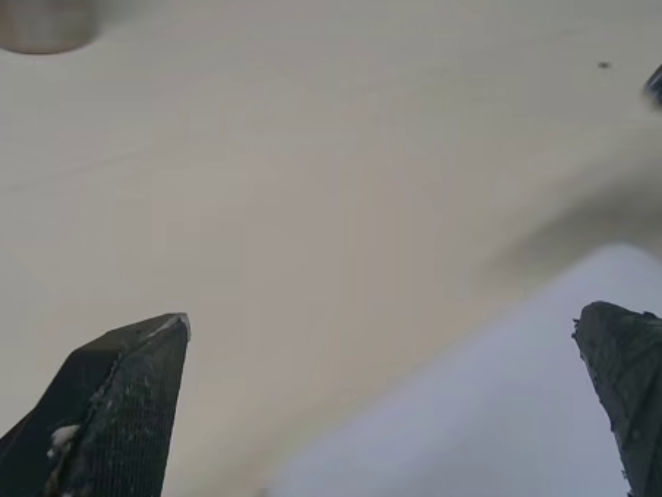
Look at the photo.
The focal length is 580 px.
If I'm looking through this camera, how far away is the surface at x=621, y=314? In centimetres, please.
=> Roughly 9.1 centimetres
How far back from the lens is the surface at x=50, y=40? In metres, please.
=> Roughly 0.380 metres
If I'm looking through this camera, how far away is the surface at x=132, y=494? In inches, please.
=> Roughly 2.9 inches
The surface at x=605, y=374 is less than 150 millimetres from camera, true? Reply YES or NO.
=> YES
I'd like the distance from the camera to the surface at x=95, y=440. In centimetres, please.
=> Roughly 6.5 centimetres
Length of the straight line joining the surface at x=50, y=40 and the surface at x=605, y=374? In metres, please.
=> Roughly 0.395 metres
